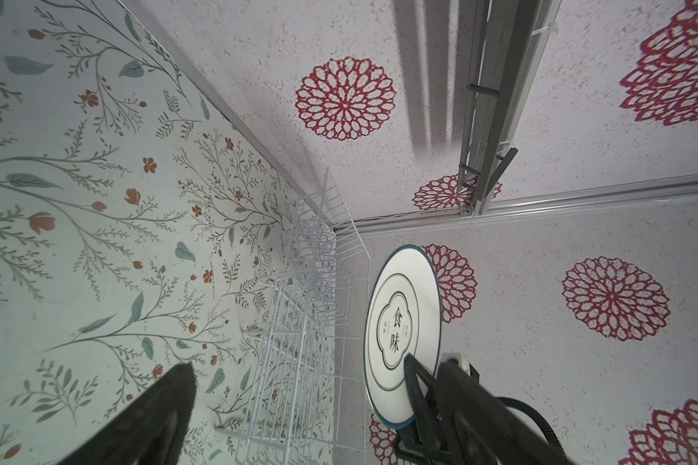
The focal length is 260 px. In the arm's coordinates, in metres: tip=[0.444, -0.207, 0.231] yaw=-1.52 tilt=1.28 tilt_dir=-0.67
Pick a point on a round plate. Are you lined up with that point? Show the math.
Round plate: pixel (402, 330)
Where the gripper would land if lowered straight down: (9, 355)
Offset right in the picture ≈ 0.268 m
Offset up in the picture ≈ 0.011 m
Picture right, in the arm's axes = (cos(yaw), sin(yaw)) = (cos(-1.52), sin(-1.52)) = (0.051, -0.999)
Picture up, in the arm's axes = (-sin(yaw), cos(yaw)) = (0.999, 0.051)
Move = offset right · picture right + offset up · picture up = 0.268 · (0.051, -0.999) + 0.011 · (0.999, 0.051) = (0.025, -0.267) m
Target = tip + move = (0.444, -0.207) + (0.025, -0.267) = (0.469, -0.474) m
Distance to move = √(0.025² + (-0.267)²) = 0.268 m
Lined up (within 0.02 m)? 0.268 ≥ 0.02, so no
